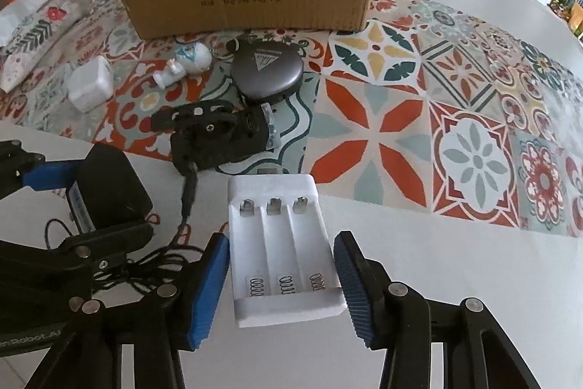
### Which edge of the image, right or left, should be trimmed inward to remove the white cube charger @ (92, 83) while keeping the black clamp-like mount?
left

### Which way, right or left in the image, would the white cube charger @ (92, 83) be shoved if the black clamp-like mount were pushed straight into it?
left

